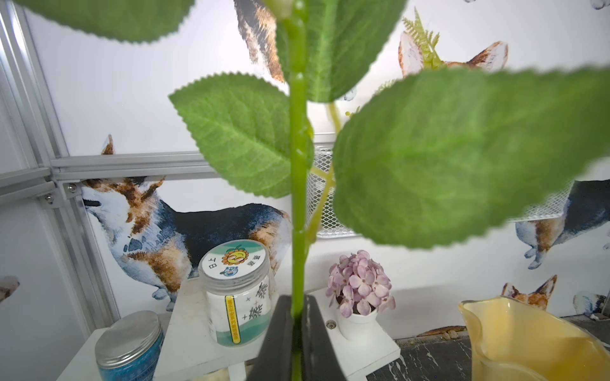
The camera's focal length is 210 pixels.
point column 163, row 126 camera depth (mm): 347
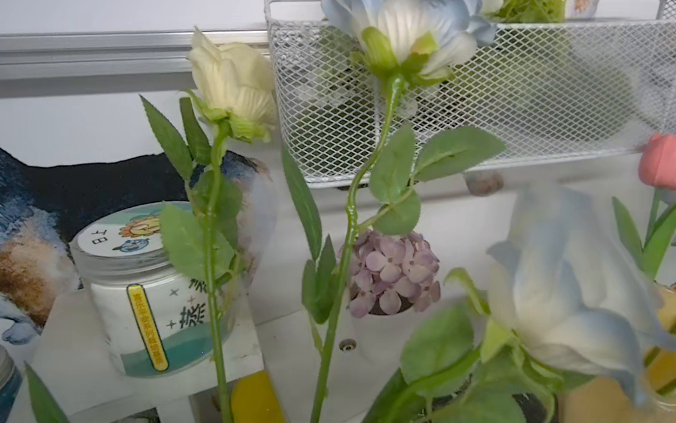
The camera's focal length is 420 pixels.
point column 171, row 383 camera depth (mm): 300
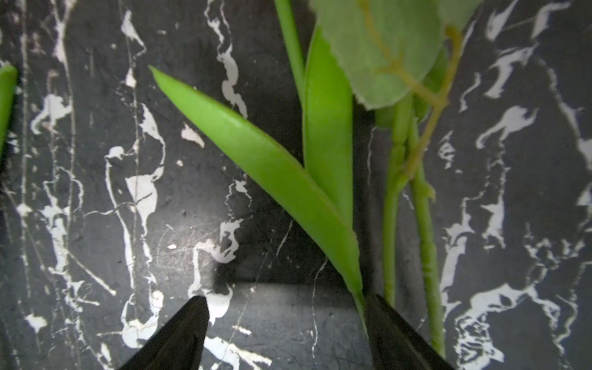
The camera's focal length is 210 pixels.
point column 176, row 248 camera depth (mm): 101
